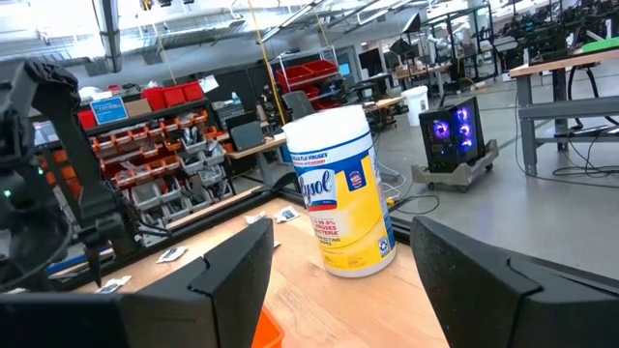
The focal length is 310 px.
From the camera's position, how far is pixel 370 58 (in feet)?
15.863

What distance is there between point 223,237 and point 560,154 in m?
2.856

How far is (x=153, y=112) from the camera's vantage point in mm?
2387

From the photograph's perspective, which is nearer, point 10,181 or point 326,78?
point 10,181

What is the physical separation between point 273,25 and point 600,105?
445.1 cm

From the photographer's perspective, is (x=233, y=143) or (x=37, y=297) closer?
(x=37, y=297)

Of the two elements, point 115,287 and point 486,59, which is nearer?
point 115,287

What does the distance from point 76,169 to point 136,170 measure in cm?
222.8

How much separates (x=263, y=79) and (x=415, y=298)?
4.787m

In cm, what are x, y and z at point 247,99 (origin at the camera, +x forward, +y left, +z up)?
(467.9, 96.0, 114.2)

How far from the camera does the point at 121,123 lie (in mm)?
2301

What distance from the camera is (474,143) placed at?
8.159ft

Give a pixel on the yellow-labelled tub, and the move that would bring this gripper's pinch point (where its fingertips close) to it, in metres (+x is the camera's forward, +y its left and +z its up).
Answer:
[342,188], offset (0.258, -0.026, 0.003)

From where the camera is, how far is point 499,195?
7.049ft

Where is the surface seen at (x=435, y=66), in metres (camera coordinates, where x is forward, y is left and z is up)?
(4.660, -1.860, 1.634)

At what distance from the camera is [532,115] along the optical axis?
174.7 cm

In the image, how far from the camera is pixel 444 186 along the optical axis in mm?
2561

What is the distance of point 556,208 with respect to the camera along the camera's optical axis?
1.823 m
